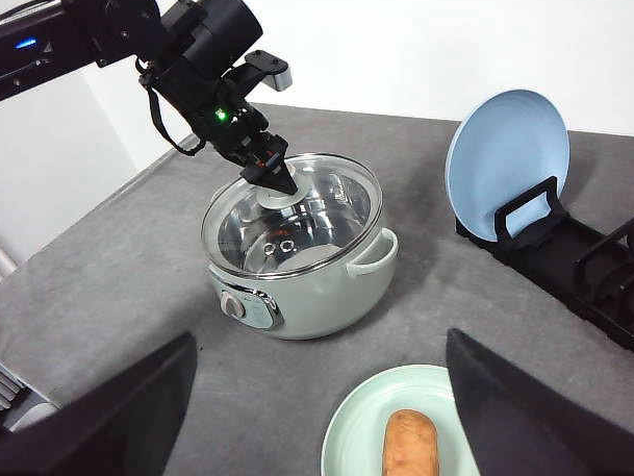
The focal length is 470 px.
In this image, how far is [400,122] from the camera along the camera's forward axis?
3.179 feet

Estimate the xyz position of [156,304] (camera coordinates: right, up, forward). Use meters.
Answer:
(-0.249, -0.103, 0.737)

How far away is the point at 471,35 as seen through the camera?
80.9cm

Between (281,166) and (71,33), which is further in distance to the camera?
(281,166)

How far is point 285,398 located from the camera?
0.566 metres

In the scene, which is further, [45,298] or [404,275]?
[45,298]

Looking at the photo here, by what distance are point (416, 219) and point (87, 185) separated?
4.425 ft

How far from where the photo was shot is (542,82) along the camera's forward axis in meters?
0.796

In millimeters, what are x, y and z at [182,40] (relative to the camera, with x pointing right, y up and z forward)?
(-121, 179, 427)

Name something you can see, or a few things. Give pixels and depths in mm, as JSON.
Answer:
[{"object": "green plate", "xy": [354, 443], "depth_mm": 499}, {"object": "steamer", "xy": [303, 267], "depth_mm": 527}]

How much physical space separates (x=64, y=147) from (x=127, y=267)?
96.3 centimetres

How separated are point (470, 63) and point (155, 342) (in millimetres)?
704

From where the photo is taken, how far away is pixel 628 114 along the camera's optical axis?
752 millimetres

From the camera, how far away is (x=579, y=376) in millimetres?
504

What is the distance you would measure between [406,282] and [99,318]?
0.477 meters

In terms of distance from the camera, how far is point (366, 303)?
0.585m

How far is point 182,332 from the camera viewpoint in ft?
2.235

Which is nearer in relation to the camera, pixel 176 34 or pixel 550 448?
pixel 550 448
